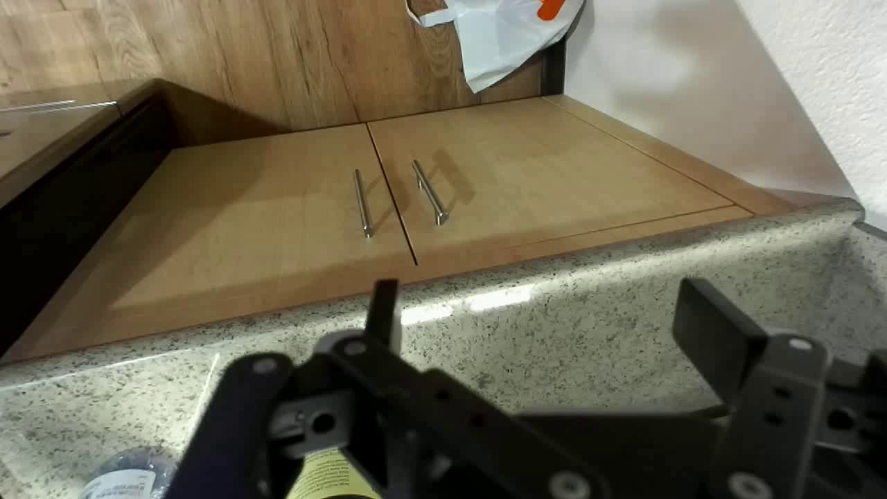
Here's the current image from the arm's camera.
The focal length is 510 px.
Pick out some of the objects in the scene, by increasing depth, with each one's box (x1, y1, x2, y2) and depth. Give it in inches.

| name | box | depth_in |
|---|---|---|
| wooden cabinet | [6, 125, 414, 360] | 26.1 |
| wooden cabinet | [369, 98, 733, 266] | 30.0 |
| white plastic bag | [405, 0, 583, 93] | 40.8 |

